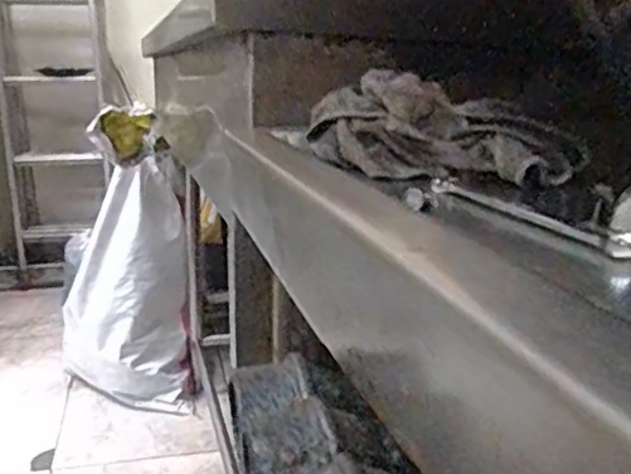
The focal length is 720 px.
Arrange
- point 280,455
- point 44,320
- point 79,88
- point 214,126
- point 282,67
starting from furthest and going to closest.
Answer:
point 79,88, point 44,320, point 214,126, point 282,67, point 280,455

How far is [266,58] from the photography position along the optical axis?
1.796 ft

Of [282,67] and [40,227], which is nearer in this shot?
[282,67]

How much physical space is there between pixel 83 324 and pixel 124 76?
50.65 inches

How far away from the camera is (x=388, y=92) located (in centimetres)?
43.0

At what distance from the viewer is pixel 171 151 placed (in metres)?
1.635

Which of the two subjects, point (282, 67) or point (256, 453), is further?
point (282, 67)

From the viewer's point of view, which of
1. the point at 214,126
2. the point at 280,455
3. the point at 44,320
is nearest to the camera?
the point at 280,455

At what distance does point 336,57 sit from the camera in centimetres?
56.1

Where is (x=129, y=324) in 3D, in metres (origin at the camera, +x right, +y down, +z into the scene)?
(-0.463, 0.217, 1.784)

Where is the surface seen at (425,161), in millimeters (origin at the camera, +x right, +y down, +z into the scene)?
(63, -43, 412)

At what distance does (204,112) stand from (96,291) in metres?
0.538

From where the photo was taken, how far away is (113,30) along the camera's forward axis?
8.835 feet

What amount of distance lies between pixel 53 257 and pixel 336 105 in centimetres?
253.9

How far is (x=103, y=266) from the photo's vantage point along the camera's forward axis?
174.9 cm

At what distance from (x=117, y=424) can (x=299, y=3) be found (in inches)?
57.03

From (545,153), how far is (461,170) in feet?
0.151

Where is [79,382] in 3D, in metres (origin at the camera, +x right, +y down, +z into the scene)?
(-0.618, 0.382, 1.884)

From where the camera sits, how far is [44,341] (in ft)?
7.520

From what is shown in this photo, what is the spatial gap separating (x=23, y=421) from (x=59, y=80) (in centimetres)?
137.3

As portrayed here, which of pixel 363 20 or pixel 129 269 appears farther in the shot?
pixel 129 269

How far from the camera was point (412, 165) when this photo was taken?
1.368 feet

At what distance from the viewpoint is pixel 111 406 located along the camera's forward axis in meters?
1.795
